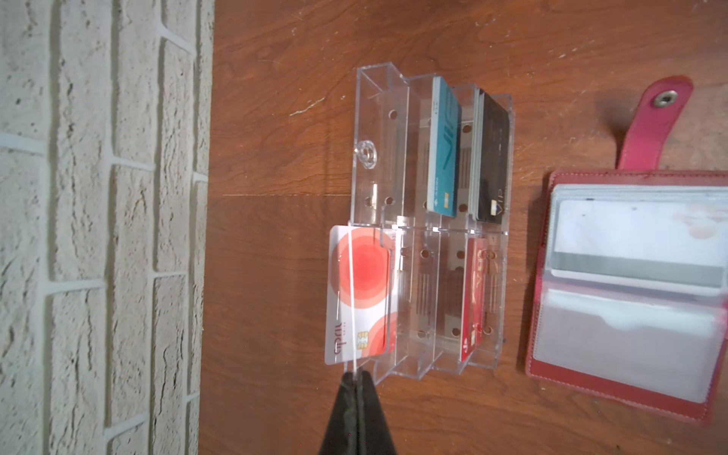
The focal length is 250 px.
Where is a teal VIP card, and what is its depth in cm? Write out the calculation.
Position in the image: (446, 106)
Edge pixels: (440, 213), (447, 85)
Size in pixels = √((447 − 440)² + (213 − 85)²) = 128 px
Actual size ≈ 8.6 cm
Distance from the camera = focal length × actual size / size in pixels = 250 × 8.6 / 128 = 16.8 cm
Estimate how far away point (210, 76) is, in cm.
39.6
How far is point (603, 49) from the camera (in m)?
0.194
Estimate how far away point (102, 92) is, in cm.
29.2
